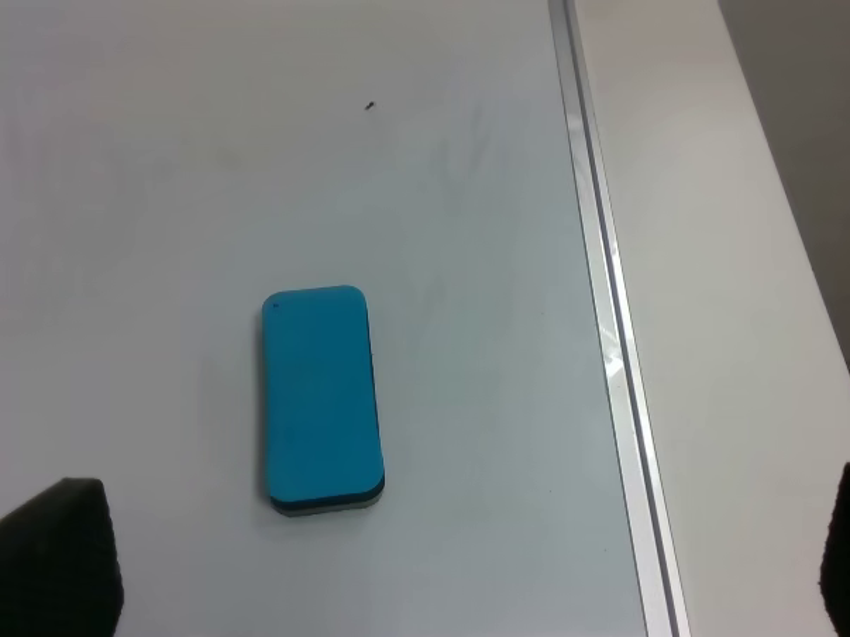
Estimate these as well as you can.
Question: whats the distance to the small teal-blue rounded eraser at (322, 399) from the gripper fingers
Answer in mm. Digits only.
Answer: 267

